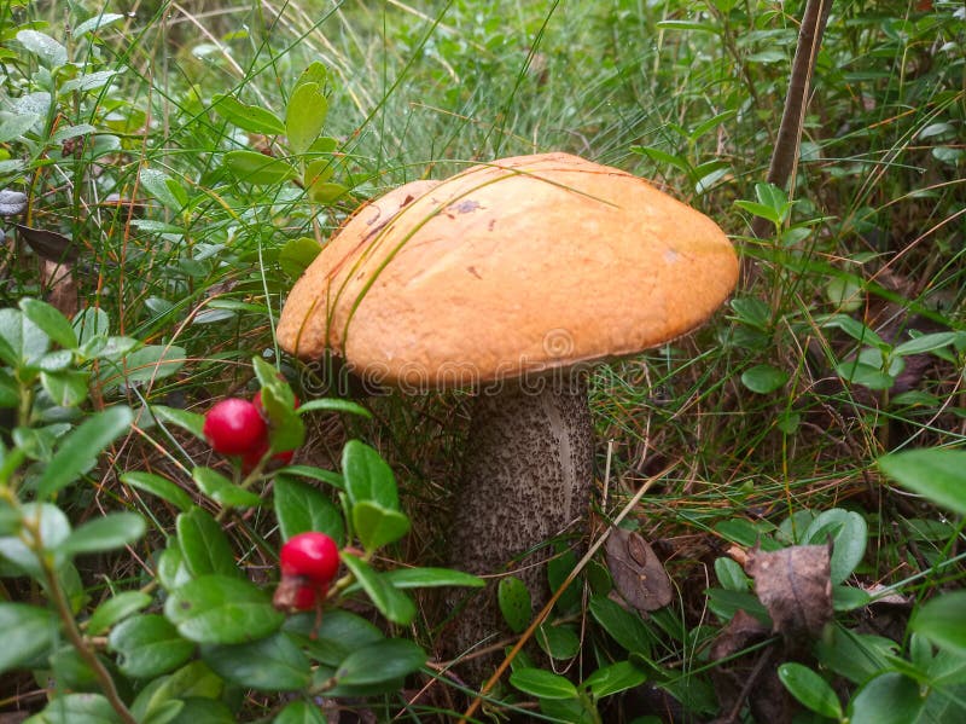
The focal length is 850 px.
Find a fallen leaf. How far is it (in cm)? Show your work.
Pixel: (793, 588)
Opposite edges: (778, 550), (814, 635)
Span in the image = sqrt((814 - 778)^2 + (635 - 550)^2) = 92 px
Physical span ≈ 1.5 cm
Distance = focal length * physical span / span in the image = 850 * 1.5 / 92 = 13.9 cm
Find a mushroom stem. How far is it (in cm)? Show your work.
Pixel: (519, 491)
Opposite edges: (476, 672), (553, 380)
Span in the image = sqrt((553 - 476)^2 + (672 - 380)^2) = 302 px
Physical span ≈ 6.5 cm
Distance = focal length * physical span / span in the image = 850 * 6.5 / 302 = 18.3 cm
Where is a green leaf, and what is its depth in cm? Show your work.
Pixel: (222, 610)
Opposite edges: (164, 604), (284, 617)
Span in the image = sqrt((284 - 164)^2 + (617 - 604)^2) = 121 px
Physical span ≈ 1.6 cm
Distance = focal length * physical span / span in the image = 850 * 1.6 / 121 = 11.2 cm
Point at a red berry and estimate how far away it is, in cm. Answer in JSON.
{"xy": [234, 427], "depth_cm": 12.8}
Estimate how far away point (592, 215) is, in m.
0.151
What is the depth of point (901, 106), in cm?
24.1
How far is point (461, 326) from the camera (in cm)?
13.8
